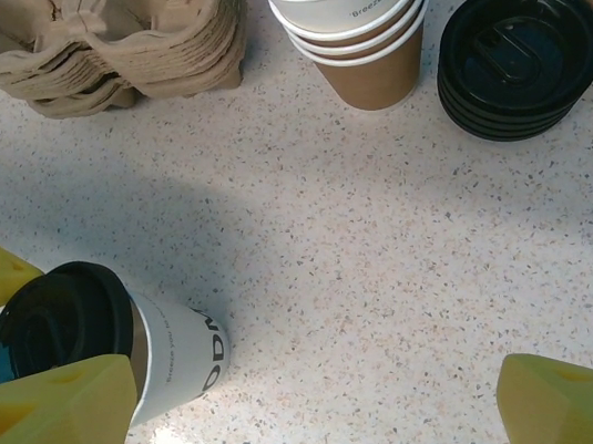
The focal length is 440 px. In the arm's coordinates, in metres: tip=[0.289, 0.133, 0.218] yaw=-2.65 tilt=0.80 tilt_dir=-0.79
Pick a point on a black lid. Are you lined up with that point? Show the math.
Black lid: pixel (69, 316)
Spot straight below the gripper: (404, 356)
Error right in the picture ≈ -0.145 m
Error up in the picture ≈ 0.020 m
Picture right, in the arm's axes = (cos(yaw), sin(yaw)) = (cos(-2.65), sin(-2.65)) = (-0.882, -0.472)
Picture up, in the arm's axes = (-sin(yaw), cos(yaw)) = (0.472, -0.882)
Move = error right × picture right + error up × picture up = -0.145 × (-0.882, -0.472) + 0.020 × (0.472, -0.882) = (0.137, 0.051) m
Target = tip + move = (0.289, 0.133) + (0.137, 0.051) = (0.426, 0.184) m
Length of the move = √(0.137² + 0.051²) = 0.146 m
Lined up (within 0.02 m)? 0.146 ≥ 0.02, so no
